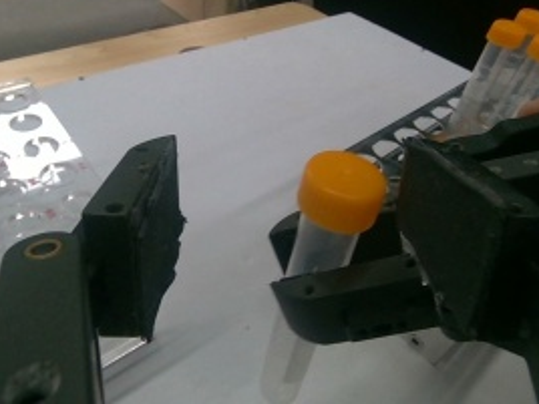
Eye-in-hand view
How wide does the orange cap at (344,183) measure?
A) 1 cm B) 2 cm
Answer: B)
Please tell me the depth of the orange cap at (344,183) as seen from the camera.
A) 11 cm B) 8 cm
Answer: A)
